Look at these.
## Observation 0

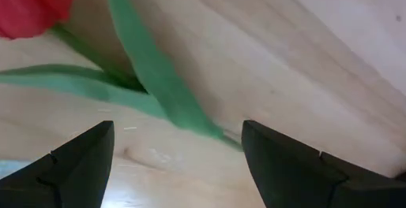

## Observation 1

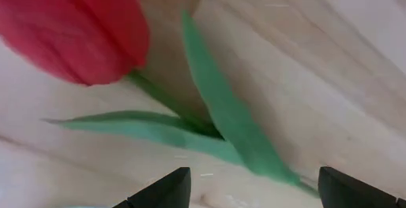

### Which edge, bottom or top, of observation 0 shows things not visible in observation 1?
bottom

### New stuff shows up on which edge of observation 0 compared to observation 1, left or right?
right

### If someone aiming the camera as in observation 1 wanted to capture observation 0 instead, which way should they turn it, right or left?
right

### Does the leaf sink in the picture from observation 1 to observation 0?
no

